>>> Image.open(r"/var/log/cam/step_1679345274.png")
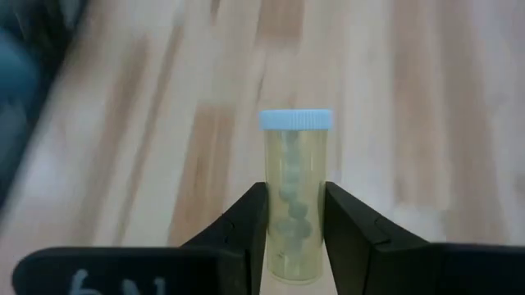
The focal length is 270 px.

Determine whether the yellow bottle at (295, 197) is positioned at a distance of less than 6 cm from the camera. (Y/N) N
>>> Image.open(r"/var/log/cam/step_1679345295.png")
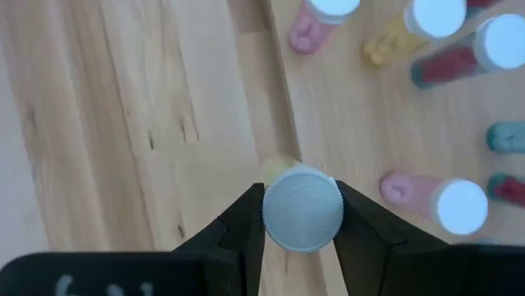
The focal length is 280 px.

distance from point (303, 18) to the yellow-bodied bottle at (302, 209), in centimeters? 11.2 cm
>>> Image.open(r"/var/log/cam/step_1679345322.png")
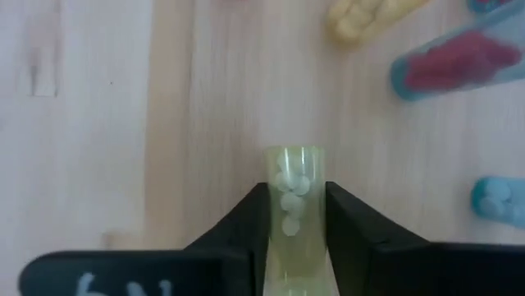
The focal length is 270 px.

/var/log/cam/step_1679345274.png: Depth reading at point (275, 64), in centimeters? 26.4 cm
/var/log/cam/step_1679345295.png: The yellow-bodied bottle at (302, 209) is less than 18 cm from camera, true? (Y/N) Y
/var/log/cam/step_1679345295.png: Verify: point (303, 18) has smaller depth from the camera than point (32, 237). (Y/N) Y
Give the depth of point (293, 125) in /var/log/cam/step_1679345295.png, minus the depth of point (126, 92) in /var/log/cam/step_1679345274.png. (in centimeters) -7.1 cm
